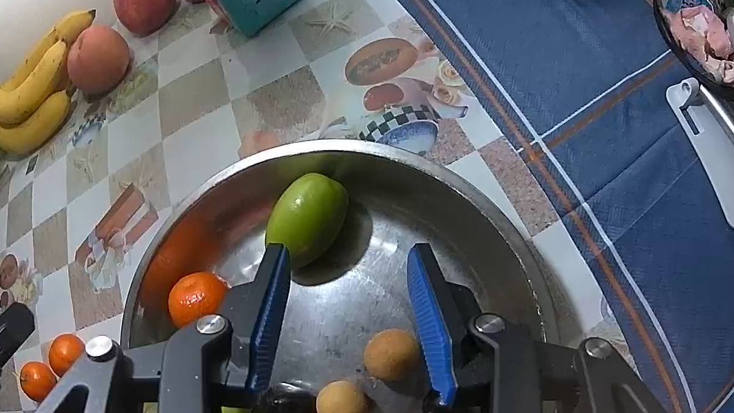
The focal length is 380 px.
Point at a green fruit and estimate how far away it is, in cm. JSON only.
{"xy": [307, 218], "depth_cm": 18.9}
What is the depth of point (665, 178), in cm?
17.3
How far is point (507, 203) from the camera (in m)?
0.196
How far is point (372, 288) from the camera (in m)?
0.197
